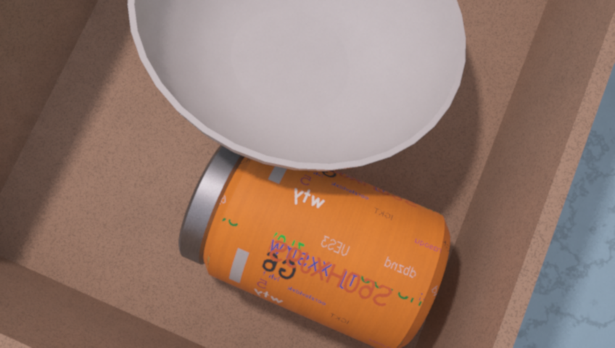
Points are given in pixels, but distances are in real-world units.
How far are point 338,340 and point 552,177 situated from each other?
0.17 m

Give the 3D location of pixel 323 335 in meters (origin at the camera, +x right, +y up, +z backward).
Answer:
(0.010, -0.101, -0.330)

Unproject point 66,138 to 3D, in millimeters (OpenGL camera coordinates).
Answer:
(-160, 24, -348)

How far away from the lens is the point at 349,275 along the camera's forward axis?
0.838 ft

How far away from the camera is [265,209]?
25.9 cm

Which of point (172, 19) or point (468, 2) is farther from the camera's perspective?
point (468, 2)

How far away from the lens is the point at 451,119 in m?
0.35

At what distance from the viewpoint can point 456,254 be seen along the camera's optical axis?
32.3 centimetres

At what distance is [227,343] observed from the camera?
32.9cm

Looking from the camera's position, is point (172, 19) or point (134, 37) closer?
point (134, 37)

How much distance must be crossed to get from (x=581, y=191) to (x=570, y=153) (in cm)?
13.7

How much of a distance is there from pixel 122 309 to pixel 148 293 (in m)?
0.02

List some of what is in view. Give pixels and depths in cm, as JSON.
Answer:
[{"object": "jar", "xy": [318, 246], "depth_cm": 25.6}]

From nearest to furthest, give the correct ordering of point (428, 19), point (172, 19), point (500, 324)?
point (500, 324), point (172, 19), point (428, 19)

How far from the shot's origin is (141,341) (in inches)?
11.23

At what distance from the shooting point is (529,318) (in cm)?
33.4

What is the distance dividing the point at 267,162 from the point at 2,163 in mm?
198

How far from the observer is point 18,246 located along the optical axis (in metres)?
0.34
